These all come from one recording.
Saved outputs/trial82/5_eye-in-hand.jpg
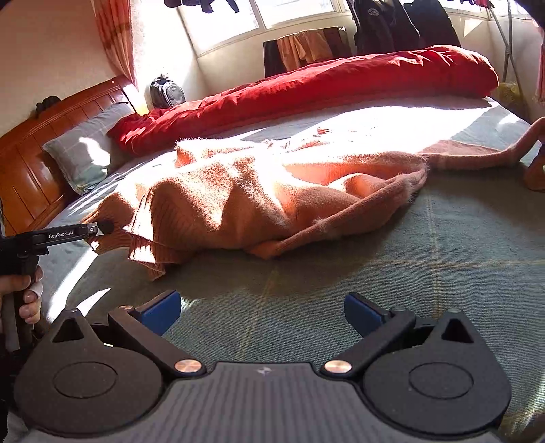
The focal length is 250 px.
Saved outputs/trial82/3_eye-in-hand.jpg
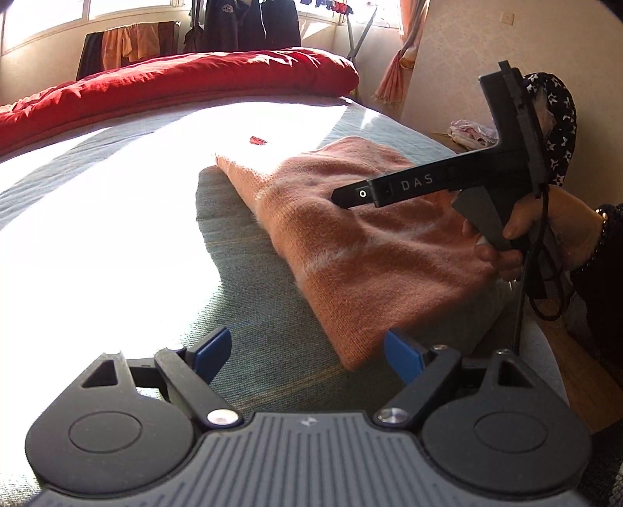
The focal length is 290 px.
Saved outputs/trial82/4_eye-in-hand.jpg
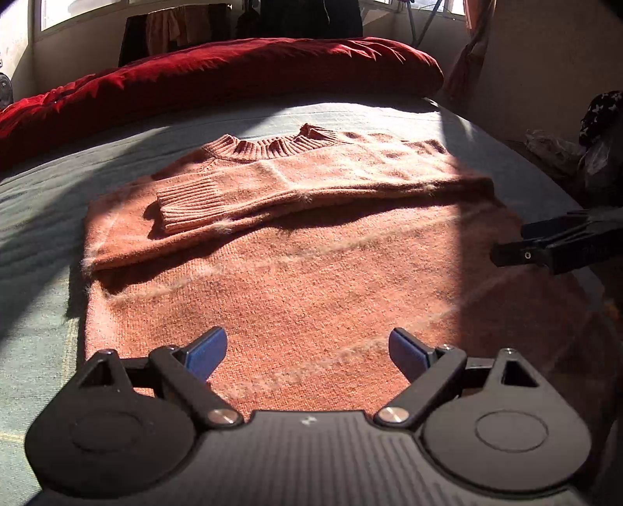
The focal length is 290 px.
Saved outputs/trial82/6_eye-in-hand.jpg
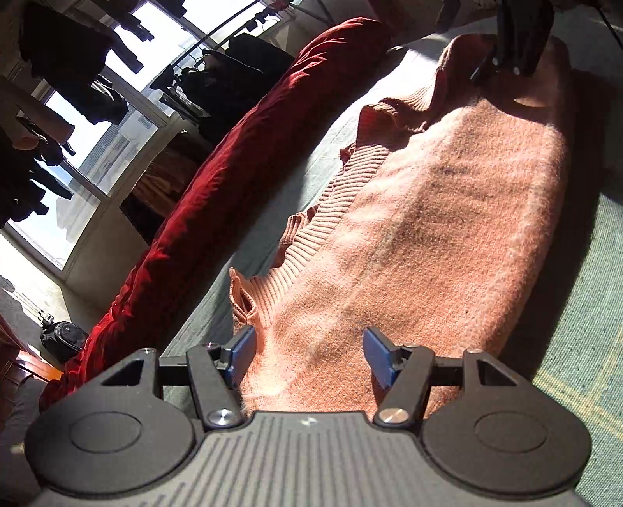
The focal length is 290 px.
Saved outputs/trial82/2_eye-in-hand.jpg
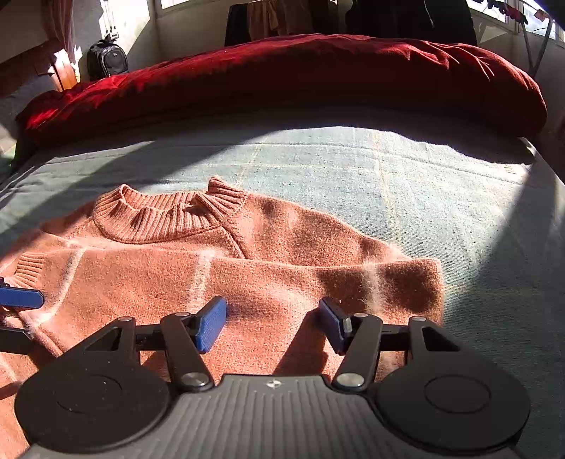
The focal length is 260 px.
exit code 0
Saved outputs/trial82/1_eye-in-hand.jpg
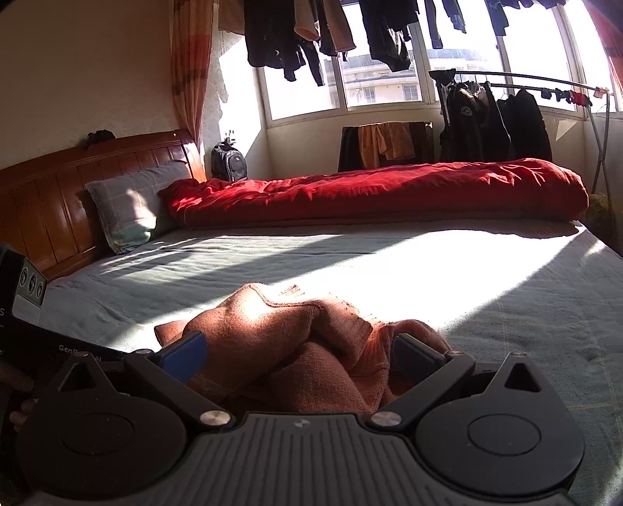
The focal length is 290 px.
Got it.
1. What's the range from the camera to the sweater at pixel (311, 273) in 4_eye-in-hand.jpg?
Approximately 21.7cm.
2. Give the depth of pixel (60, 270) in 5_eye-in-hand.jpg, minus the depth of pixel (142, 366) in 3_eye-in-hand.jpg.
34.6cm.
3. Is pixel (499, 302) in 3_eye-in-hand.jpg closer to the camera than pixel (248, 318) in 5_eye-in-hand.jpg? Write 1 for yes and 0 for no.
0
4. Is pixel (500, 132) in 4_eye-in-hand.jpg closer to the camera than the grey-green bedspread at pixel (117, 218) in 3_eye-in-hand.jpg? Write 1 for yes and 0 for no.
0
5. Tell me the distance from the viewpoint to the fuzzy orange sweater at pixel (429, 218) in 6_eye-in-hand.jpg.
Approximately 19.5cm.
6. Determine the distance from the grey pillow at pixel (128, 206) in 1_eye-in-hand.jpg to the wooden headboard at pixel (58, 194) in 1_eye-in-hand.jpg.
Approximately 36.0cm.
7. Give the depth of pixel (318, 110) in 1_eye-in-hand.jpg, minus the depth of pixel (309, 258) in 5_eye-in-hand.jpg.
216.3cm.
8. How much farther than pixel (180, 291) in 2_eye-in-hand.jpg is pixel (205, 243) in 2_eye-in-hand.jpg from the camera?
Approximately 4.9cm.
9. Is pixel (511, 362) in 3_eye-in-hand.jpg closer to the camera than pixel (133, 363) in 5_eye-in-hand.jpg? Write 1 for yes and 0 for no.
0
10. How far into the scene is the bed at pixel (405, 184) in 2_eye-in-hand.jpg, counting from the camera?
Approximately 25.5cm.
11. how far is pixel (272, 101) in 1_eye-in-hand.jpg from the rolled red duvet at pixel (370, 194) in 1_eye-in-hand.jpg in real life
Approximately 227.4cm.
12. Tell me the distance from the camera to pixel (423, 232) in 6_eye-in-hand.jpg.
Approximately 19.3cm.
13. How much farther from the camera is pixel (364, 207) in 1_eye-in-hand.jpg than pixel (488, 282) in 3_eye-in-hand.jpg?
65.4cm.
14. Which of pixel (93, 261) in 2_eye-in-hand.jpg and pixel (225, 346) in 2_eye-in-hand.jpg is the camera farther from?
Pixel (93, 261) in 2_eye-in-hand.jpg.
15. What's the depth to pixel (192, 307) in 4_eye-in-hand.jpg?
Approximately 18.5cm.
